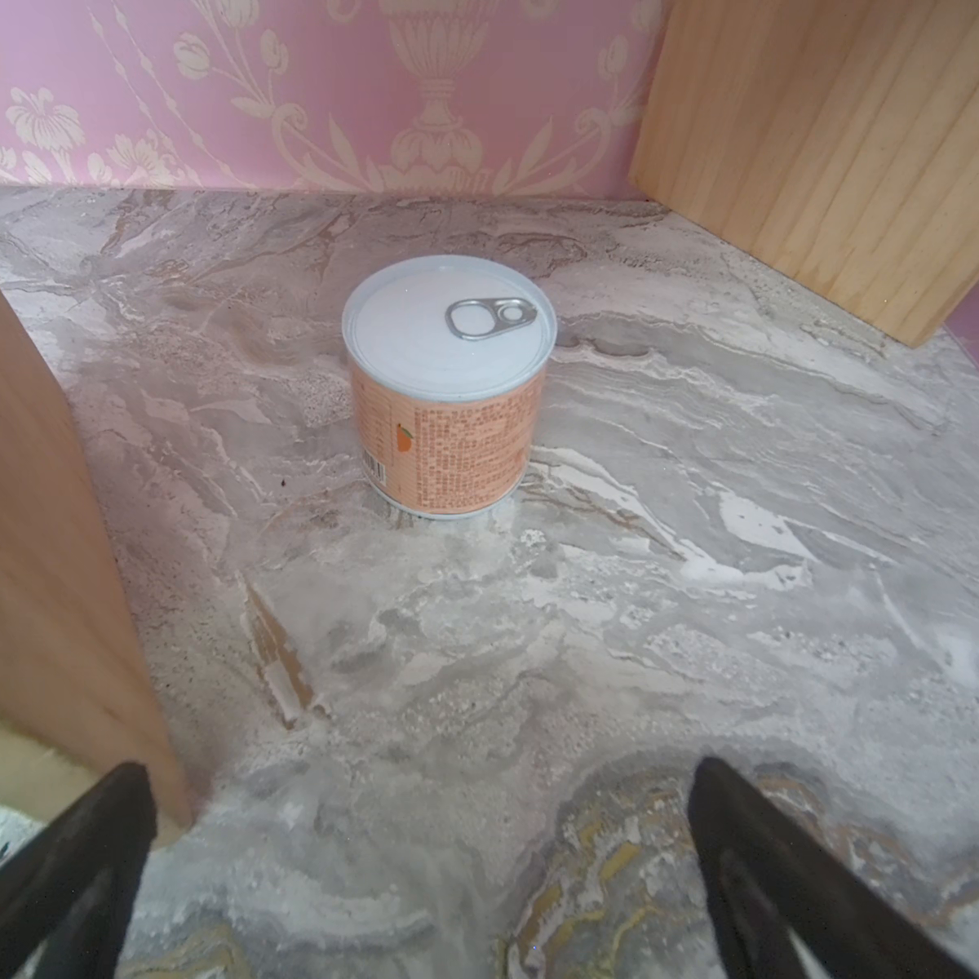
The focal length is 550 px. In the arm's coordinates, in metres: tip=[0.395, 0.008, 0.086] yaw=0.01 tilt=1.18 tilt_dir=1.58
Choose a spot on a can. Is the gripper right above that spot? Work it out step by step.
Can: pixel (450, 324)
Going straight down, the gripper lands at: (410, 862)
Error right in the picture ≈ 0.015 m
Error up in the picture ≈ 0.141 m
Picture right, in the arm's axes = (cos(yaw), sin(yaw)) = (cos(0.01), sin(0.01)) = (1.000, 0.010)
Picture up, in the arm's axes = (-sin(yaw), cos(yaw)) = (-0.010, 1.000)
Move = error right × picture right + error up × picture up = 0.015 × (1.000, 0.010) + 0.141 × (-0.010, 1.000) = (0.014, 0.141) m
New position = tip + move = (0.395, 0.008) + (0.014, 0.141) = (0.409, 0.149) m
Distance to move = √(0.014² + 0.141²) = 0.142 m
Lined up (within 0.02 m)? 0.142 ≥ 0.02, so no
